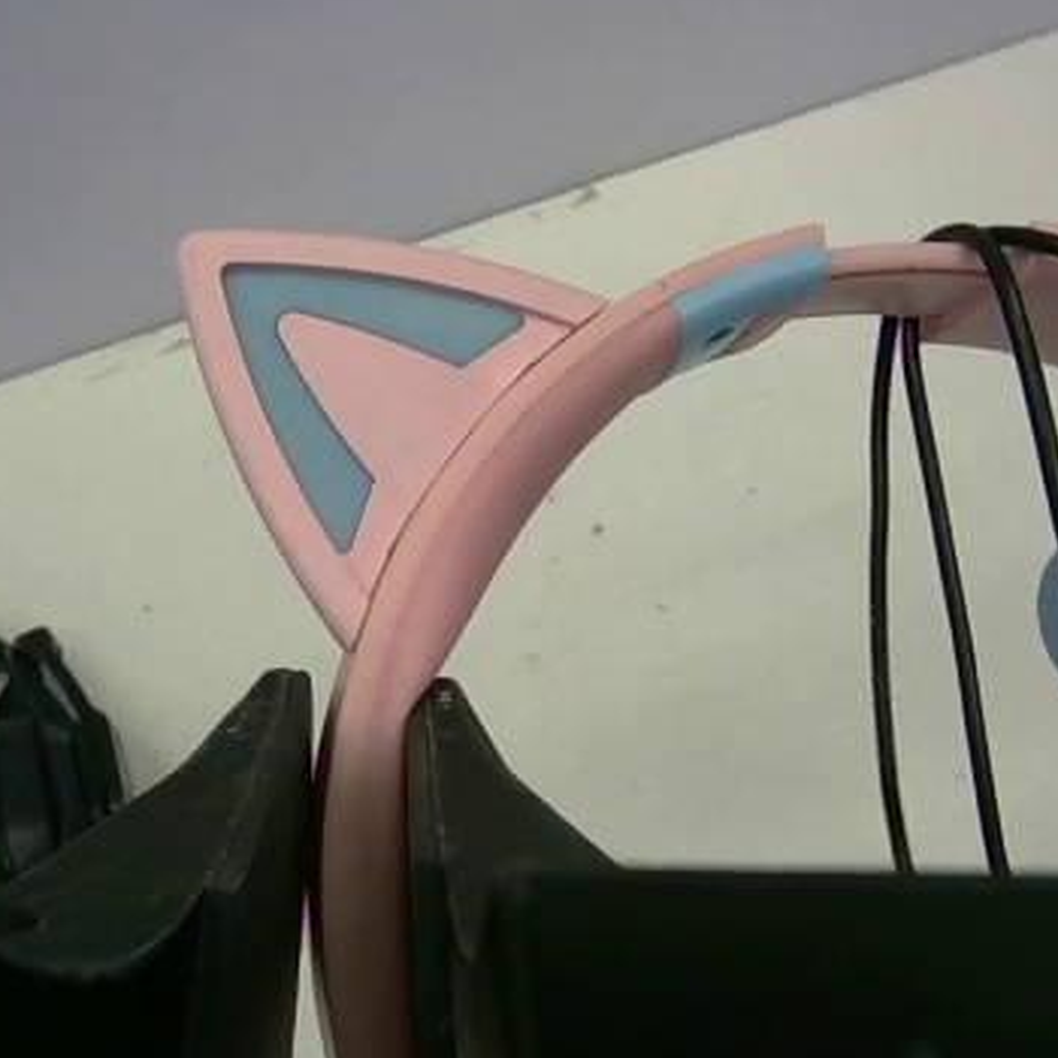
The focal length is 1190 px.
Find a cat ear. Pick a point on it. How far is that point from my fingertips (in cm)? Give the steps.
Where the fingertips would meet: at (357, 702), depth ≈ 14.9 cm
Cat ear: at (352, 358), depth ≈ 14.2 cm
Ahead = object depth - fingertip depth = 14.2 - 14.9 = -0.7 cm
Right of the fingertips ≈ 0.0 cm
Down from the fingertips ≈ -4.2 cm
Straight-line distance = √(ahead² + right² + down²) = √((-0.7)² + 0.0² + (-4.2)²) = 4.3 cm
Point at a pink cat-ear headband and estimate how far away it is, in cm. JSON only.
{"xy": [406, 391], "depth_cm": 14.1}
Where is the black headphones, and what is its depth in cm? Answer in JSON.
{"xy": [28, 775], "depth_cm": 40.4}
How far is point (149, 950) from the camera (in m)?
0.060
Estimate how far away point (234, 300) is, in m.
0.144
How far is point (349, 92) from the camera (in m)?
0.547
